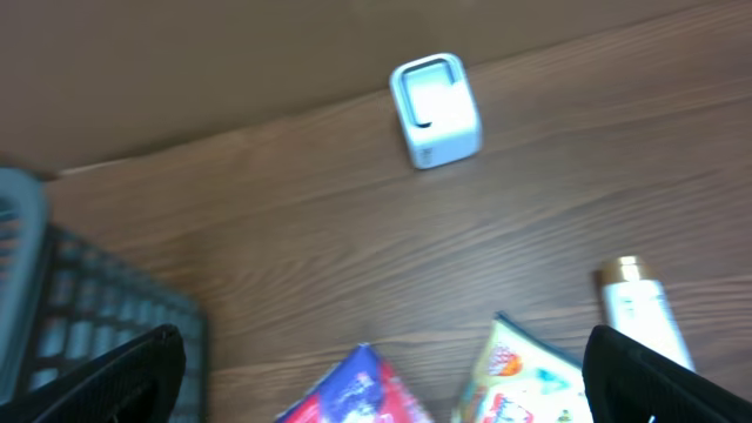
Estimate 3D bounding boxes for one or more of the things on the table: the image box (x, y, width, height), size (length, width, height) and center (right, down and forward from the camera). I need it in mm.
white plastic container: [390, 53, 92, 116], [114, 95, 90], [81, -127, 512] mm

